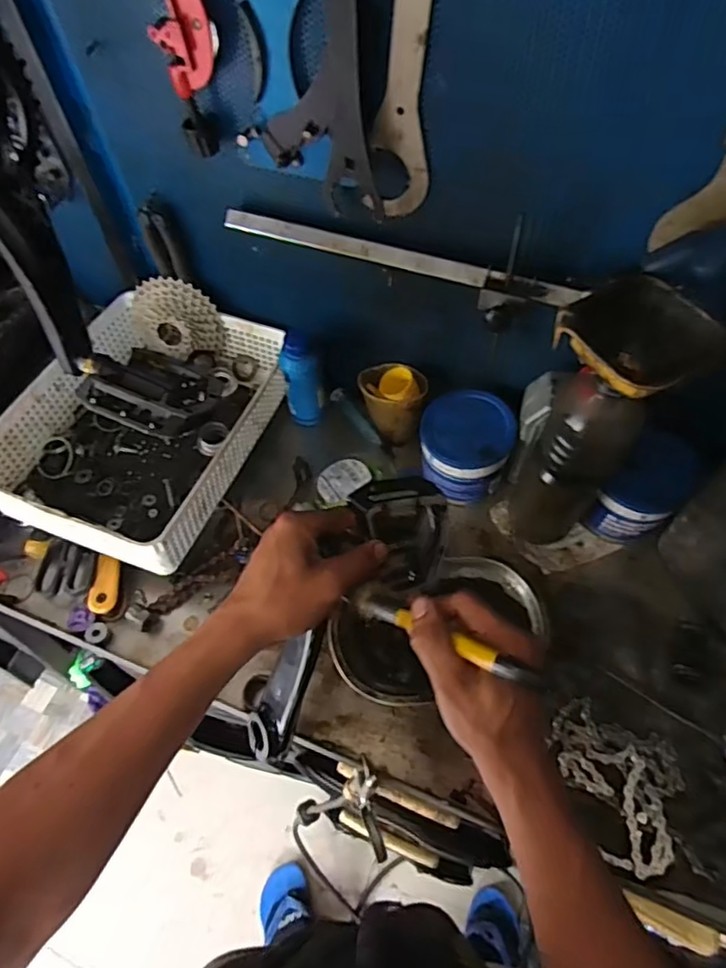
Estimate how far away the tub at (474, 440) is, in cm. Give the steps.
Endpoints: (467, 390), (467, 504)
True span ≈ 13.4 cm
Span in pixels = 504 − 390 = 114 px
Focal length ≈ 600 px
Depth = focal length × true span / span in pixels = 600 × 13.4 / 114 = 70.5 cm
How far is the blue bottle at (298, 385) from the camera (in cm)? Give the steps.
Endpoints: (293, 333), (308, 427)
True span ≈ 11.8 cm
Span in pixels = √((308 − 293)² + (427 − 333)²) = 95 px
Depth = focal length × true span / span in pixels = 600 × 11.8 / 95 = 74.5 cm
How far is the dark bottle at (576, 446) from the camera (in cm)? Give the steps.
Endpoints: (606, 386), (516, 541)
True span ≈ 17.9 cm
Span in pixels = √((606 − 516)² + (541 − 386)²) = 179 px
Depth = focal length × true span / span in pixels = 600 × 17.9 / 179 = 60.0 cm
